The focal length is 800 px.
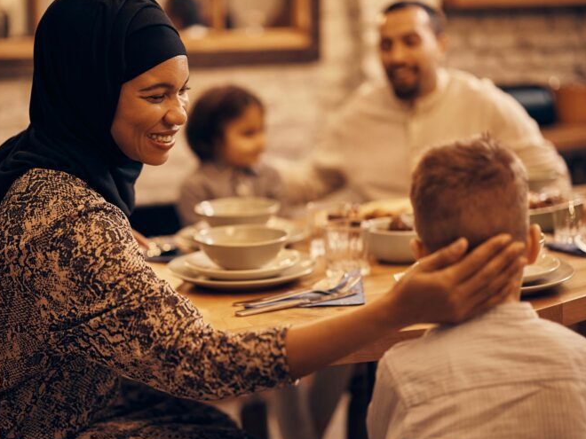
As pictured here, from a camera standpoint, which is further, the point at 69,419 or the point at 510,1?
the point at 510,1

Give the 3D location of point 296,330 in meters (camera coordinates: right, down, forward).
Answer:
(0.01, 0.17, 1.21)

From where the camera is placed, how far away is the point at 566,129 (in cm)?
478

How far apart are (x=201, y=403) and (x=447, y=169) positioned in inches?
33.3

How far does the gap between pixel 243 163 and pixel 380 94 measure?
748mm

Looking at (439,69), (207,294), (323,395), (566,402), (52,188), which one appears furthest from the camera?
(439,69)

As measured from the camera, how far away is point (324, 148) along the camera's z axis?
348cm

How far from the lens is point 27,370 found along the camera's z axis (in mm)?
1274

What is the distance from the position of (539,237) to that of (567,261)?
1.95 ft

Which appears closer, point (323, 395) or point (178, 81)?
point (178, 81)

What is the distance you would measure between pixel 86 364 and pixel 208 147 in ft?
5.71

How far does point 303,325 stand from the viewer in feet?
3.98

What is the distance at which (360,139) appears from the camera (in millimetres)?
3383

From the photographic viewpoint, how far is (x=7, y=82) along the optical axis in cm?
405

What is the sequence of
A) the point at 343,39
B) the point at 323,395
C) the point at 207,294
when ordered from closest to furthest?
the point at 207,294 → the point at 323,395 → the point at 343,39

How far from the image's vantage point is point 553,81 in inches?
220

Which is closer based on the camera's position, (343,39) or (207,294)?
(207,294)

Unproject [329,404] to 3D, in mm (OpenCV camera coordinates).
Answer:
(127, 640, 2773)

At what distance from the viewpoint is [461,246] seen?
1.11 meters

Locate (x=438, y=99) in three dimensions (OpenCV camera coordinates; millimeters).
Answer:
(577, -477, 3206)

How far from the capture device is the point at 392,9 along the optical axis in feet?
10.3

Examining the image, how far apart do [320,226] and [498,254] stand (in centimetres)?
94

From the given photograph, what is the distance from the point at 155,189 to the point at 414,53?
1.84m
